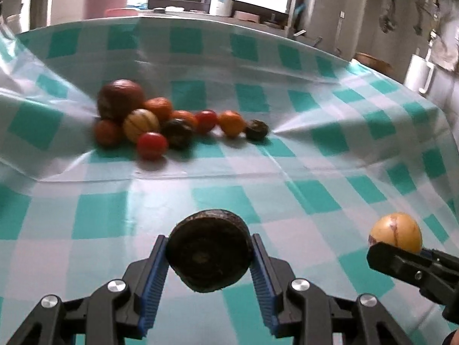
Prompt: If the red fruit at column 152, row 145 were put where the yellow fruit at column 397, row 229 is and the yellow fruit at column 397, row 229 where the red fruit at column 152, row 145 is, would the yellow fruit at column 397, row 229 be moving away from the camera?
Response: yes

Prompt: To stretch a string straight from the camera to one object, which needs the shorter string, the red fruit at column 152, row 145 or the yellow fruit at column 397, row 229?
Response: the yellow fruit

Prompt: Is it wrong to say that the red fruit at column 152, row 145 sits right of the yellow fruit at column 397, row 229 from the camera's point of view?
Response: yes

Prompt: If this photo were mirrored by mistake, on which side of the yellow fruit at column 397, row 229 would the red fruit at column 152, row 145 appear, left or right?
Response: right

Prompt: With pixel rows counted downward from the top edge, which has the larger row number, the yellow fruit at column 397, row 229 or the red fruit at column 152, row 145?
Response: the yellow fruit

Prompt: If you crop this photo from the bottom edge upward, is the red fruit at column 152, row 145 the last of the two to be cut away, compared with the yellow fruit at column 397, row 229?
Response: yes

